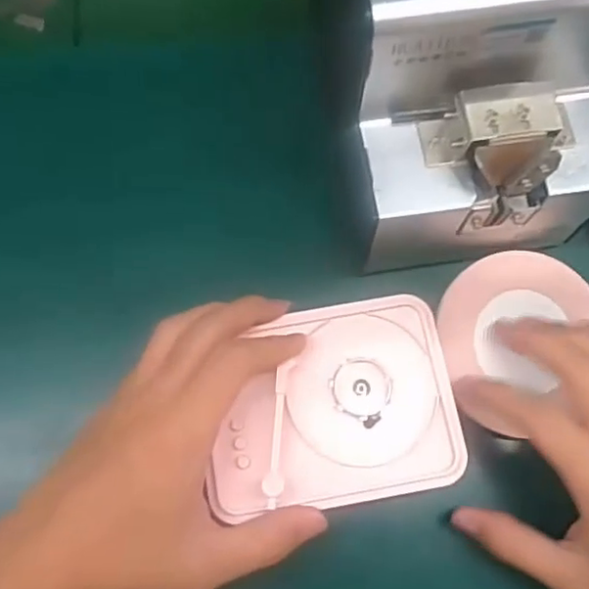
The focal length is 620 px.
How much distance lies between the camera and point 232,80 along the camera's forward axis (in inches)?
27.23

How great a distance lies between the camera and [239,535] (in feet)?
0.915

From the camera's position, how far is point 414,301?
322mm

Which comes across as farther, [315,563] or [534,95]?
[315,563]

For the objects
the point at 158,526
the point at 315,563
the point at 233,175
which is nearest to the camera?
the point at 158,526

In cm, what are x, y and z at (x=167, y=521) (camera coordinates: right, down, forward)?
(-5.4, 9.7, 26.5)

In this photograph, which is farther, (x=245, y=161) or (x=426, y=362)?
(x=245, y=161)

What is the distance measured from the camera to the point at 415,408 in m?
0.307

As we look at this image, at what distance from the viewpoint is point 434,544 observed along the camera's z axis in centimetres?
33.0

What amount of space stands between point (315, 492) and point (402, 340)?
0.284 ft

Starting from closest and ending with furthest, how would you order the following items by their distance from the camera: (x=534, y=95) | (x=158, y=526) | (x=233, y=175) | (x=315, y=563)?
(x=158, y=526)
(x=534, y=95)
(x=315, y=563)
(x=233, y=175)

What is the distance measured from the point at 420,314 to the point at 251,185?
449mm

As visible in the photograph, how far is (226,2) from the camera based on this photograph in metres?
0.665

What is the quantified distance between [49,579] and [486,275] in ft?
0.860

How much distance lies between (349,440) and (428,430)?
39 mm

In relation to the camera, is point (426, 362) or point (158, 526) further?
point (426, 362)

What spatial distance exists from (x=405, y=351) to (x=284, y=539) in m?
0.108

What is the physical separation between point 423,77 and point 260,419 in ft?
0.613

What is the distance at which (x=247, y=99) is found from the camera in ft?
2.312

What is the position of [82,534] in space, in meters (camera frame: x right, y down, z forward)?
(-0.090, 0.102, 0.265)

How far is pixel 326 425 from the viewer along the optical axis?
0.306m

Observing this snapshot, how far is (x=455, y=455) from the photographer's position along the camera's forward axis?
30.2cm

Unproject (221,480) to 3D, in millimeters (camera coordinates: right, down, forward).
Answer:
(-35, 89, 298)
